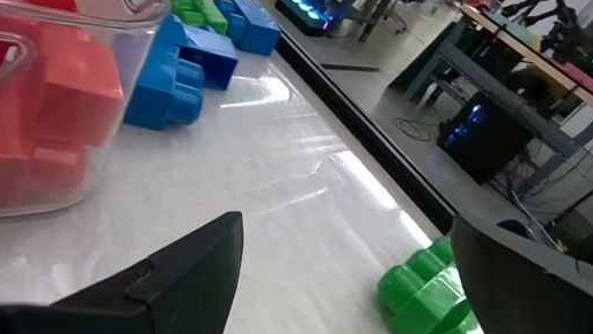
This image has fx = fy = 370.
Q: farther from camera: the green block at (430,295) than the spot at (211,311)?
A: yes
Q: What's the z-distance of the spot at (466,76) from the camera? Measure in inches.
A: 107.5in or so.
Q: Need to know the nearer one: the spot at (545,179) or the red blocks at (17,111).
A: The red blocks at (17,111) is nearer the lens.
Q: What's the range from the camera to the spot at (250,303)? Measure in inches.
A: 7.7in, roughly.
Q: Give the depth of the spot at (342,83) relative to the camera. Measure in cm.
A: That's 277.5cm.
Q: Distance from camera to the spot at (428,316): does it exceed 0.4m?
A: no
